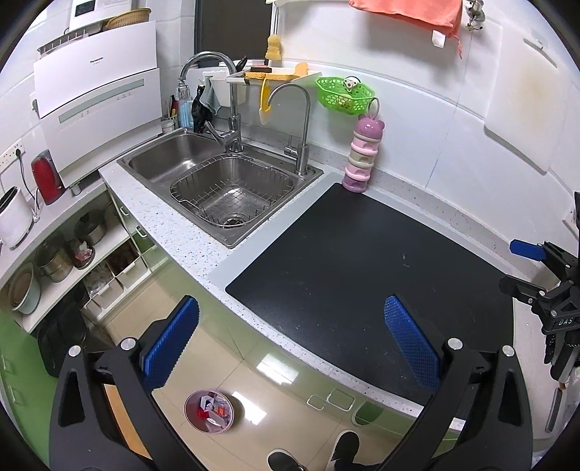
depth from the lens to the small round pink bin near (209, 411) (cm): 73.3
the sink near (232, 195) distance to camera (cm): 79.2
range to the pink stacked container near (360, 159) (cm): 54.6
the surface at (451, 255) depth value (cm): 46.9
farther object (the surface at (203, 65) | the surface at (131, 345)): surface at (203, 65)
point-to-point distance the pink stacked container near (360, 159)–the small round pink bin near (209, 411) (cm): 117.0
